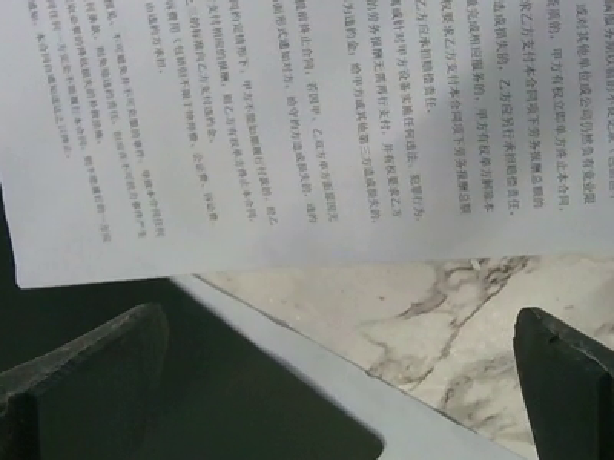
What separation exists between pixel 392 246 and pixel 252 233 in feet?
0.196

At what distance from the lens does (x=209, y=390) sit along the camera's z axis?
11.23 inches

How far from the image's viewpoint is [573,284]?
0.219m

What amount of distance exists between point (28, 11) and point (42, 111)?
4.1cm

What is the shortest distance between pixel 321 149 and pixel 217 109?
0.046 meters

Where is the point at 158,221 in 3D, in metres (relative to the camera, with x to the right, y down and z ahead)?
(-0.064, -0.004, 0.269)

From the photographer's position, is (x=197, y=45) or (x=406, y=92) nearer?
(x=406, y=92)

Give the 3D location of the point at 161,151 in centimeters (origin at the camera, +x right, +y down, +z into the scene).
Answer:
(-6.0, -3.3, 25.8)

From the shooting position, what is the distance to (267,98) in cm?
23.7

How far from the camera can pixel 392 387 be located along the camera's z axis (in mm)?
255

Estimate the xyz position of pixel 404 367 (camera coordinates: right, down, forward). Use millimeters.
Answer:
(41, 58, 251)

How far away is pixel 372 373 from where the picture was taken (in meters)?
0.257

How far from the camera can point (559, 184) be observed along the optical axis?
211 mm

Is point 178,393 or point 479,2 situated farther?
point 178,393

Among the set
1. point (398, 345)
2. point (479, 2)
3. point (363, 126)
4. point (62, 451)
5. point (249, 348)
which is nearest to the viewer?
point (62, 451)

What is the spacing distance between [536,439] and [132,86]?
20.5 centimetres

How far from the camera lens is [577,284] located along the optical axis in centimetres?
21.8

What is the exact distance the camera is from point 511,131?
211 millimetres

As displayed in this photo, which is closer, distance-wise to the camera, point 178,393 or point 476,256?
point 476,256

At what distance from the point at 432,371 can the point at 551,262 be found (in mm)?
68

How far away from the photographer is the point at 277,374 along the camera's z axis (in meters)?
0.271

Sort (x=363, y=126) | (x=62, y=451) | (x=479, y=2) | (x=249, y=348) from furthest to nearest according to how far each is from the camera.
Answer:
(x=249, y=348), (x=363, y=126), (x=479, y=2), (x=62, y=451)

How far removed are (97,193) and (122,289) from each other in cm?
4.5
